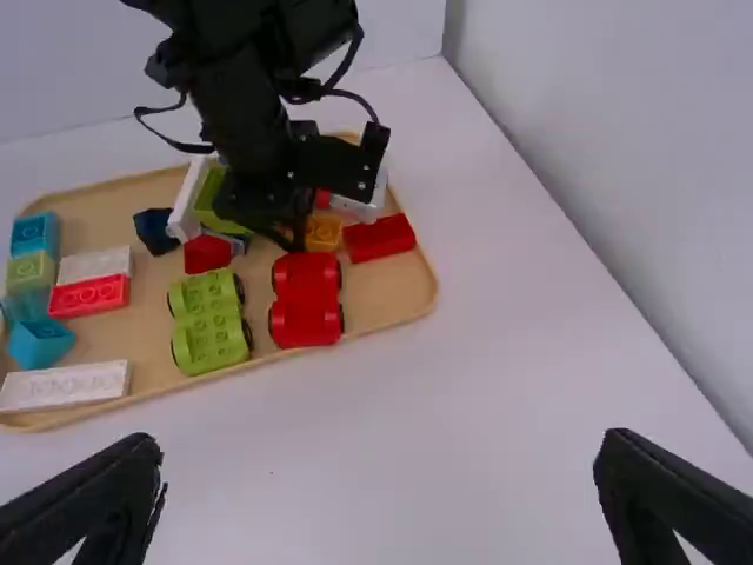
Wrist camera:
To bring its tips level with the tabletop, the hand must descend 261 mm.
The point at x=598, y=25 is 155 mm above the tabletop.
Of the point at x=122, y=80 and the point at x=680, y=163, the point at x=122, y=80 is lower.
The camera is 359 mm above the tabletop.
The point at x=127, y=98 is 21 mm above the tabletop.
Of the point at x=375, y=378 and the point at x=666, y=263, the point at x=666, y=263 is higher.
